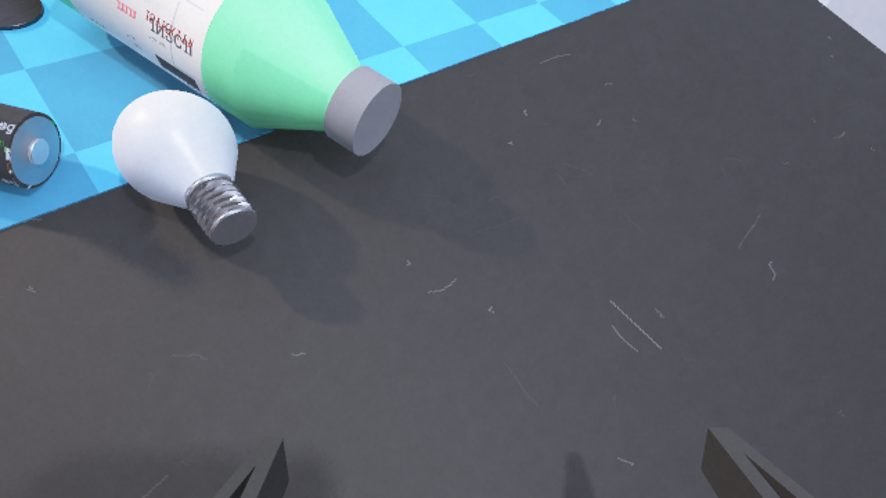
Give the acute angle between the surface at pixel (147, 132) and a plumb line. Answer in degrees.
59

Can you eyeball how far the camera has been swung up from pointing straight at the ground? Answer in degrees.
35

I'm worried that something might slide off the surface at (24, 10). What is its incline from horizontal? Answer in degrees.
0

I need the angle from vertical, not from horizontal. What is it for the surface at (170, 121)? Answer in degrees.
73

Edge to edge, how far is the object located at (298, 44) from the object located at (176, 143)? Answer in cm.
0.5

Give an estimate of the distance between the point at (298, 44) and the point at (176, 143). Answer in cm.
5.2

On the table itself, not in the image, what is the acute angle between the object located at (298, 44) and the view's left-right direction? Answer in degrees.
33

